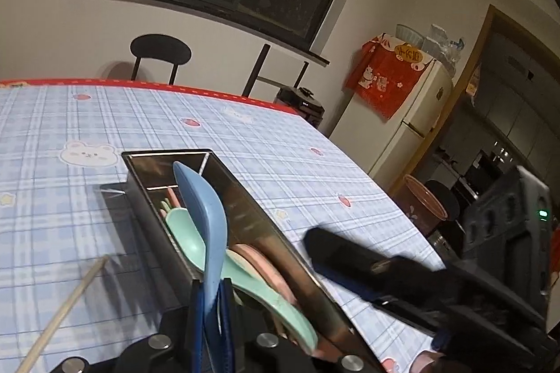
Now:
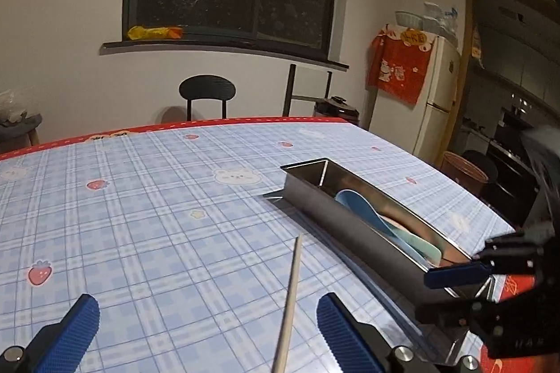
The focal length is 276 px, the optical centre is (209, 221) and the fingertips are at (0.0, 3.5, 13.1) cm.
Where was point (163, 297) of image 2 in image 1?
out of view
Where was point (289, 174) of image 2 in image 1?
[129, 163]
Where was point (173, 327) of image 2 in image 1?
out of view
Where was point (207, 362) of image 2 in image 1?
out of view
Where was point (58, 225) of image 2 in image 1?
out of view
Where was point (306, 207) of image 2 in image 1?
[140, 215]
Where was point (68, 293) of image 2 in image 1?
out of view
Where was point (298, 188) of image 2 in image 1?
[133, 185]
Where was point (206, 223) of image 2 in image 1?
[6, 214]
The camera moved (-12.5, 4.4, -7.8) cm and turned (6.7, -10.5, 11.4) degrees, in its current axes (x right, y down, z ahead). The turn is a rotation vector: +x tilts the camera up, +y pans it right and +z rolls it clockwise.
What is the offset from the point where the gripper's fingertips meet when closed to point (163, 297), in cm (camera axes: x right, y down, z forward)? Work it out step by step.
Match in image 1: out of view, so can't triangulate
Depth ≈ 20.6 cm
Right of the camera ≈ -3.5 cm
Down from the camera ≈ 5.9 cm
Offset = (right, down, depth) - fingertips = (-3.5, 5.9, 20.6) - (0.0, 3.5, 13.1) = (-3.5, 2.4, 7.5) cm
Between the fingers? no
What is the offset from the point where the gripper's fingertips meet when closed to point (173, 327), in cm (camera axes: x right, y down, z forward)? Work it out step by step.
Match in image 1: out of view, so can't triangulate
Depth ≈ 18.4 cm
Right of the camera ≈ -2.5 cm
Down from the camera ≈ 7.5 cm
Offset = (right, down, depth) - fingertips = (-2.5, 7.5, 18.4) - (0.0, 3.5, 13.1) = (-2.5, 4.0, 5.3) cm
Between the fingers? no
